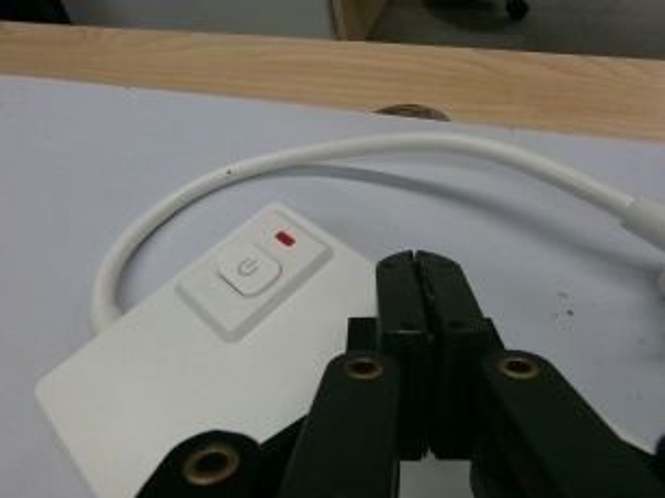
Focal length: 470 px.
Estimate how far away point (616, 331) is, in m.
0.138
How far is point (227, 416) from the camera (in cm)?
10.9
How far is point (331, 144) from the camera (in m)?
0.186
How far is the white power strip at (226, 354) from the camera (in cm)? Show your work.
Actual size: about 8.4 cm
Edge pixels: (80, 467), (358, 254)
Size in the image = sqrt((358 - 80)^2 + (467 - 254)^2) = 350 px
Depth = focal length * actual size / size in the image = 470 * 8.4 / 350 = 11.3 cm
